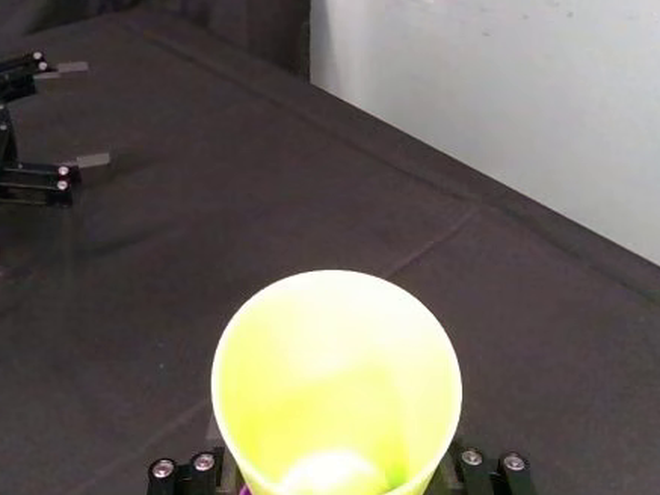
Distance of the spot at pixel [618, 23] from the lens, in cm? Leave out the unit.
Answer: 62.7
Distance of the spot at pixel [465, 290] from the lens, in cm? Leave out the unit.
Answer: 40.5
Distance of the spot at pixel [38, 109] from the lens, in cm? Leave out the unit.
Answer: 57.9
Distance of the spot at pixel [62, 44] from the lens, in cm? Leave out the unit.
Answer: 69.8
Distance of the spot at pixel [527, 313] from the lens, in cm? Leave out the unit.
Answer: 39.1
